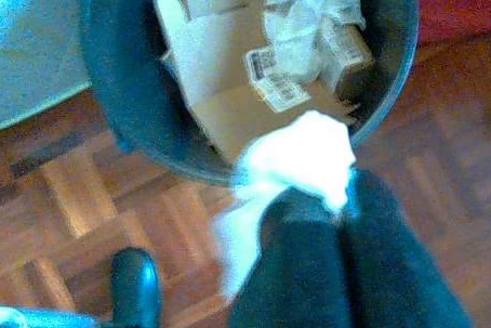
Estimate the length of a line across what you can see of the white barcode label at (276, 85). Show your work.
Actual span ≈ 7.8 cm
Edges: (250, 52), (293, 106)
Apparent span = √((293 - 250)² + (106 - 52)²) = 69 px
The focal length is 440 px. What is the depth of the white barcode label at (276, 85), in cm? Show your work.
Distance from the camera = focal length × actual span / apparent span = 440 × 7.8 / 69 = 49.7 cm
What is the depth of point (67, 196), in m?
0.664
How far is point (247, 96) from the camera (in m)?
0.497
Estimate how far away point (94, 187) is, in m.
0.664
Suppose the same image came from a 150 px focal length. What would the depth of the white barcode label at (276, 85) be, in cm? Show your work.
Distance from the camera = focal length × actual span / apparent span = 150 × 7.8 / 69 = 17.0 cm
